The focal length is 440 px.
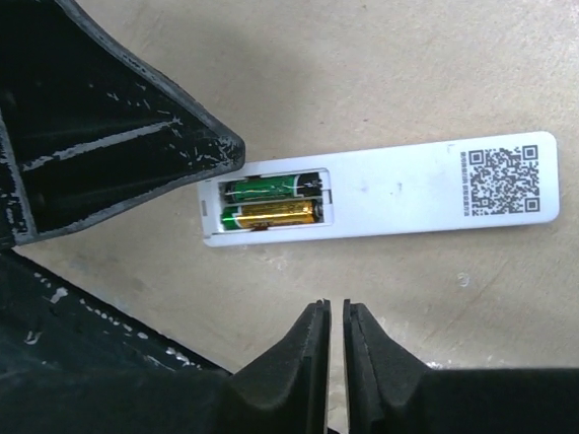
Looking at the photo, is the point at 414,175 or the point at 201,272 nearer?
the point at 414,175

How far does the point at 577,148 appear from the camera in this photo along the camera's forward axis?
0.169 metres

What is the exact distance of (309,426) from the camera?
77mm

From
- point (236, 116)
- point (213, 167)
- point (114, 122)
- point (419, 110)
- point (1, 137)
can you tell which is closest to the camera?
point (1, 137)

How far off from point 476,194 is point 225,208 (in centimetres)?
10.6

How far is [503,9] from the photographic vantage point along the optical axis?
0.173 m

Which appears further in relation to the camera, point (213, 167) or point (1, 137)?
point (213, 167)

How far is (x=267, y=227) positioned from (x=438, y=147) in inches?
3.12

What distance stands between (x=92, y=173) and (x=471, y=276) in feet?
0.497

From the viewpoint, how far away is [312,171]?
0.602 feet

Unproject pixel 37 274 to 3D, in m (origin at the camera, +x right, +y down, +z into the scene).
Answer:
(-0.136, 0.031, 0.255)

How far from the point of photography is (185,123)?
149 millimetres

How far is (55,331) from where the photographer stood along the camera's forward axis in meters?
0.254

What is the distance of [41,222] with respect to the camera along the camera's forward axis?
130mm

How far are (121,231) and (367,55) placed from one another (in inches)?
5.94

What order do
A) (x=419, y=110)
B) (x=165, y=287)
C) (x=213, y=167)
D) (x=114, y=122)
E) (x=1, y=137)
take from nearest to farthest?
(x=1, y=137) < (x=114, y=122) < (x=213, y=167) < (x=419, y=110) < (x=165, y=287)

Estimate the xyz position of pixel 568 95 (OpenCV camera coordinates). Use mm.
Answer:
(114, -50, 168)

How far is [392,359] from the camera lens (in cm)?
8.7

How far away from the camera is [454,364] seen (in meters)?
0.193

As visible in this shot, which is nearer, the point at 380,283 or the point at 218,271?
the point at 380,283

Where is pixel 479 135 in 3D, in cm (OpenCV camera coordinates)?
(8.1, -3.5, 18.0)

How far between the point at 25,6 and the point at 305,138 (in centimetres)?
11.8

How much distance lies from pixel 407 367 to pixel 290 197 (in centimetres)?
11.5
